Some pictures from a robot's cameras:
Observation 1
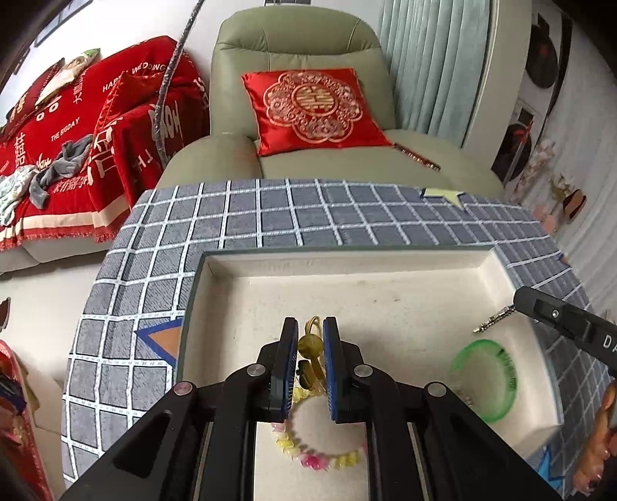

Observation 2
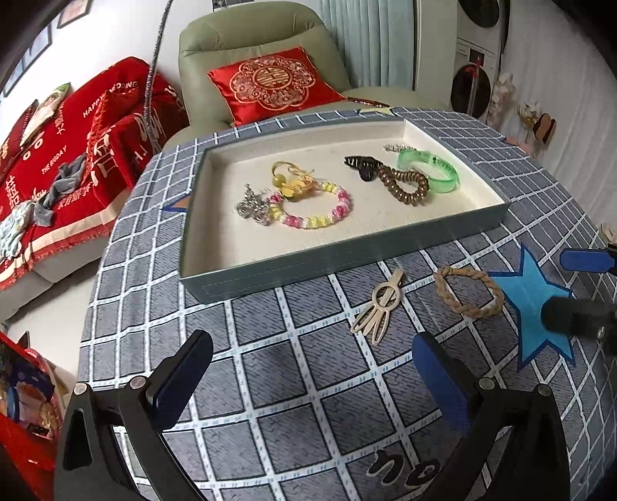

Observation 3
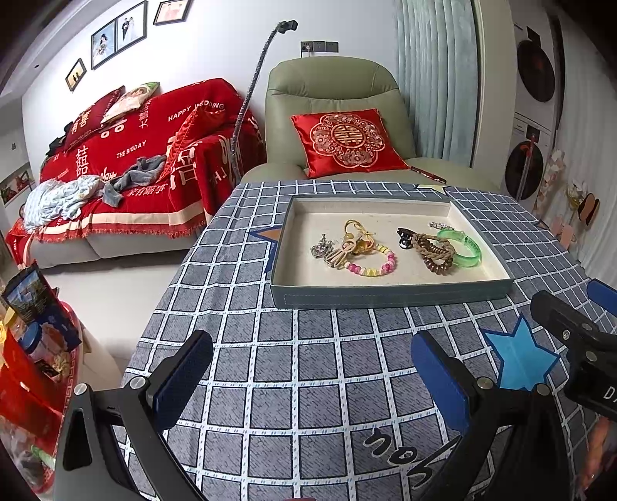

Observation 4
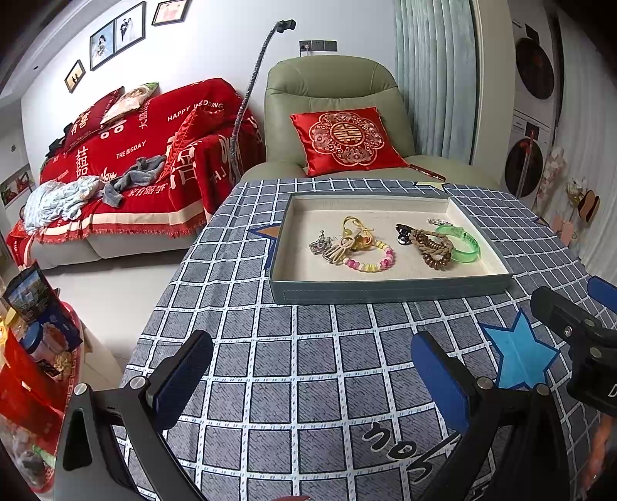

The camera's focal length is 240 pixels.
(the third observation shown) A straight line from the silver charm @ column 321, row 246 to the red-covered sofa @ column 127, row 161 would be one hundred seventy-three centimetres long.
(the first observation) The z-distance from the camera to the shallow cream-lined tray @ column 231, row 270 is nineteen centimetres.
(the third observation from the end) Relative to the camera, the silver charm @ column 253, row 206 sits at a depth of twenty-one centimetres.
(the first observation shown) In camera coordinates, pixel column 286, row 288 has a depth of twenty centimetres.
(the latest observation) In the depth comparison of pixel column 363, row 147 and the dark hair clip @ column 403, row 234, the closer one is the dark hair clip @ column 403, row 234.
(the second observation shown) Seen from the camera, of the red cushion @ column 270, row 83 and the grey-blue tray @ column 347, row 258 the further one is the red cushion.
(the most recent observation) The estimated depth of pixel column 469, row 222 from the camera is thirty-two centimetres.
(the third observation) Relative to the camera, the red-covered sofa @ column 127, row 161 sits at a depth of one hundred nineteen centimetres.
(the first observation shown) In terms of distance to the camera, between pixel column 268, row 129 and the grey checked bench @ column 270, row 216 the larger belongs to pixel column 268, row 129.
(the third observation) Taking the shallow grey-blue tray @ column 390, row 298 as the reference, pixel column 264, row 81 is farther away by one hundred four centimetres.
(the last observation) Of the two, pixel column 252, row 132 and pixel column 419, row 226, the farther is pixel column 252, row 132.
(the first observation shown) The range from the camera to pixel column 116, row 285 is eighteen centimetres.
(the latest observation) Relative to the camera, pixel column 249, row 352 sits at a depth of twenty-one centimetres.
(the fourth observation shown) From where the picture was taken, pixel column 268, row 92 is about ninety-eight centimetres away.
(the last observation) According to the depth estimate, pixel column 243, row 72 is one hundred twenty-one centimetres from the camera.
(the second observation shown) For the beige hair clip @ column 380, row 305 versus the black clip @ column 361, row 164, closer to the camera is the beige hair clip.
